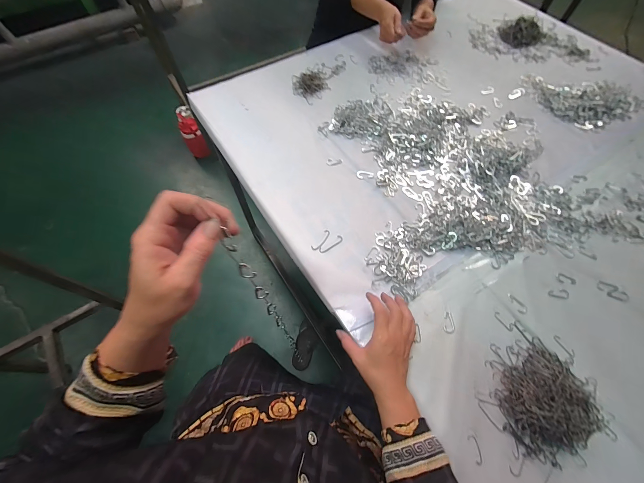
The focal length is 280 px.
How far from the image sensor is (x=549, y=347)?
1.527ft

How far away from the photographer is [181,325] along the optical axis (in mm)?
1067

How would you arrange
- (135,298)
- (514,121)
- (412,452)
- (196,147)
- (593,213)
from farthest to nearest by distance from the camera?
(196,147), (514,121), (593,213), (412,452), (135,298)

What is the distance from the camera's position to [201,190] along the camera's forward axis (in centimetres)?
156.7

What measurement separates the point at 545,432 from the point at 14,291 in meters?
2.099

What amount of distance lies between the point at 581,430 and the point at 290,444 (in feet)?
1.286

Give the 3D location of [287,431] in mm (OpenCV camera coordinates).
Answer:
(-41, 224, 326)

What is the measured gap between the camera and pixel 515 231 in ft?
1.768

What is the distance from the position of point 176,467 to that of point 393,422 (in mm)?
259

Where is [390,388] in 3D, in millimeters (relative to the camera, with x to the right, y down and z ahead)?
(93, 202, 379)

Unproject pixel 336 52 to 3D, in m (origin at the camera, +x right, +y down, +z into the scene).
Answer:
(0.044, -0.591, 0.865)

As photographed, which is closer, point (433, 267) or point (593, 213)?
point (433, 267)

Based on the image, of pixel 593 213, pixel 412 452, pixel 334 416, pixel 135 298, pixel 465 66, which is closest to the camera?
pixel 135 298

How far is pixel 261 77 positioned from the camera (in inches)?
31.50

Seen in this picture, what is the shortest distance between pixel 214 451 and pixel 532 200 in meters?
0.717

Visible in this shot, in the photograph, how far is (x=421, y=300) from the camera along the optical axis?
0.501 metres

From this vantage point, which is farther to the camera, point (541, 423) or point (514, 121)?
point (514, 121)

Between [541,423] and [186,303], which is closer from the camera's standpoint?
[186,303]

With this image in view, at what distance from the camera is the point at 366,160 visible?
653mm

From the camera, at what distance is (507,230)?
540 mm

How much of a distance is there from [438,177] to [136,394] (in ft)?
2.126

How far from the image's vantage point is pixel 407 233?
55.4 cm

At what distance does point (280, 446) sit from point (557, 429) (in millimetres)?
385
